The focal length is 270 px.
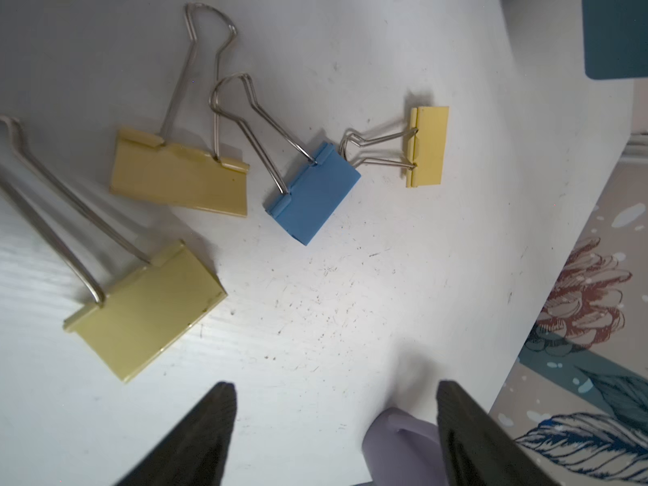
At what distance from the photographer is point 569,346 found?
53.4cm

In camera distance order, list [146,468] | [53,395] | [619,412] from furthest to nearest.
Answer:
[619,412], [53,395], [146,468]

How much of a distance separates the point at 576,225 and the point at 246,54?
641mm

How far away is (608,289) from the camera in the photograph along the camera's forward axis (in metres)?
0.524

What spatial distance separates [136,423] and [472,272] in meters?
0.326

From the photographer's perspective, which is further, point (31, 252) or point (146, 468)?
point (31, 252)

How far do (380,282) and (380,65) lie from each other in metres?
0.148

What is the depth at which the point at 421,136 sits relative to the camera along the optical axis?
184 mm

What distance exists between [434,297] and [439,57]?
204mm

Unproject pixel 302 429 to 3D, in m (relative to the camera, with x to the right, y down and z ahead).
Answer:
(-0.017, 0.142, 0.226)

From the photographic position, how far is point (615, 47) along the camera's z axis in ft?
0.459

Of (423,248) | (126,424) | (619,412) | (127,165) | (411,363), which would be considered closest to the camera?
(127,165)

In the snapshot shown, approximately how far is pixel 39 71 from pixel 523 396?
77.4 centimetres

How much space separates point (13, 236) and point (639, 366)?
0.789 m

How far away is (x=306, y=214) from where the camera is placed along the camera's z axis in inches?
5.96

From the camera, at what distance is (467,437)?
7.5cm

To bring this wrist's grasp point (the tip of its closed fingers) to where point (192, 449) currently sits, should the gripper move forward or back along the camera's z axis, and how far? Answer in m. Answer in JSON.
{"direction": "back", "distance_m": 0.025}

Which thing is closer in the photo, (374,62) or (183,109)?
(183,109)

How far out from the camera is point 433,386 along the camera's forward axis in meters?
0.345

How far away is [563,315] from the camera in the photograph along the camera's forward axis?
55.8 centimetres

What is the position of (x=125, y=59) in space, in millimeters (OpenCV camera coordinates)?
(-75, -66, 106)

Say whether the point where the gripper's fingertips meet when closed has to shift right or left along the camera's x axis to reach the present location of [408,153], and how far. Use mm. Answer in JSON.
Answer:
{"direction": "right", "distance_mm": 56}

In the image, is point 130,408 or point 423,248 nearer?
point 130,408

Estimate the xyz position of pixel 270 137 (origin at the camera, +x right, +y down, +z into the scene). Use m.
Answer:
(-0.028, -0.052, 0.143)

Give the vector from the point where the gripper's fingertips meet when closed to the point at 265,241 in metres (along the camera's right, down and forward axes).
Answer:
(-0.038, -0.049, 0.063)

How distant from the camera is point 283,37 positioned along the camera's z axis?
0.436ft

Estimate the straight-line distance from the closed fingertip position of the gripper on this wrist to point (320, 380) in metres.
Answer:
0.137
